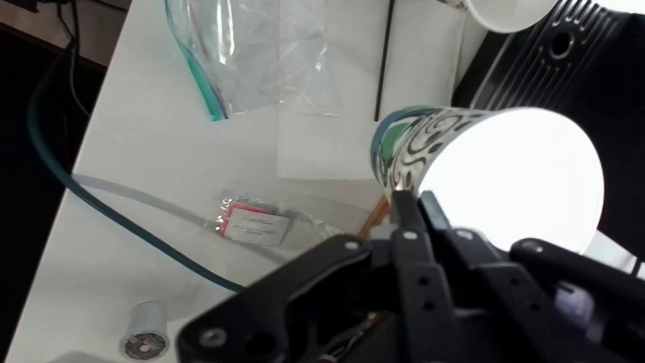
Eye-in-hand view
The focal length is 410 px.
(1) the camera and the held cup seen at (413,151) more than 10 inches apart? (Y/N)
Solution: N.
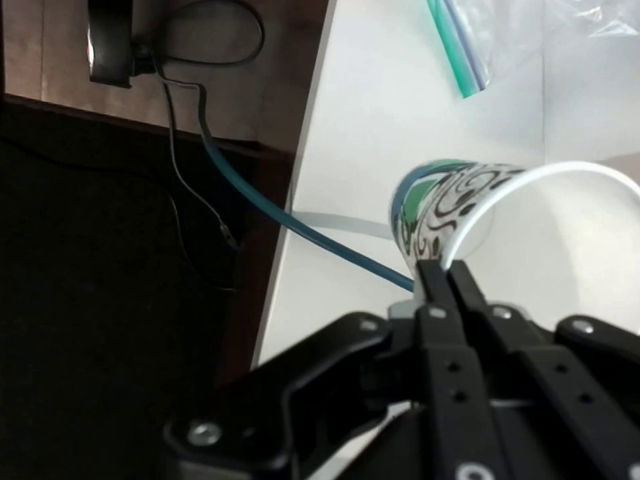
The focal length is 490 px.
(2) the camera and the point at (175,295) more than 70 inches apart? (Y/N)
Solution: N.
